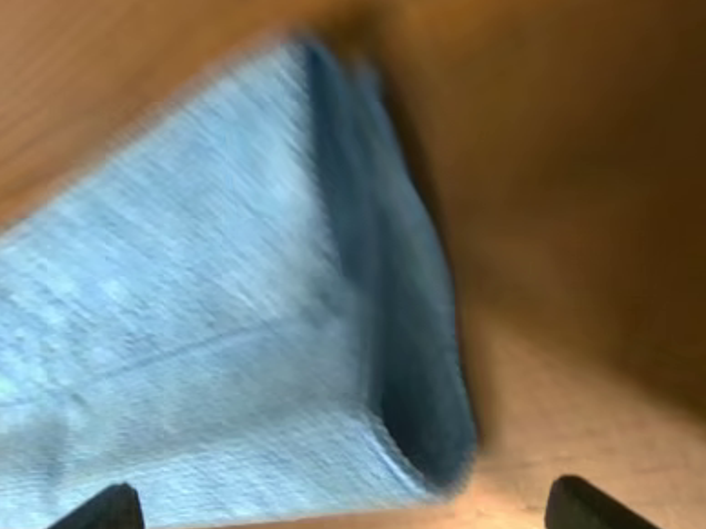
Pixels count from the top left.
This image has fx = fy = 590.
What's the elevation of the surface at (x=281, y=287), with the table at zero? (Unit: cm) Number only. 1.8
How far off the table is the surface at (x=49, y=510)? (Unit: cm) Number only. 2.0
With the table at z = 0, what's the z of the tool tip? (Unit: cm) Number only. 5.3
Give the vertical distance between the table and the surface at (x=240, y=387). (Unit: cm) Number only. 1.7
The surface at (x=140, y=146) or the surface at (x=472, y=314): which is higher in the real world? surface at (x=140, y=146)
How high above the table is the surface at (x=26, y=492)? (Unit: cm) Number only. 2.1
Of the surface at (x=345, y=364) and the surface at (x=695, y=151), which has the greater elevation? surface at (x=345, y=364)
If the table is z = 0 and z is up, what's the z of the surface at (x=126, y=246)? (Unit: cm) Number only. 2.1
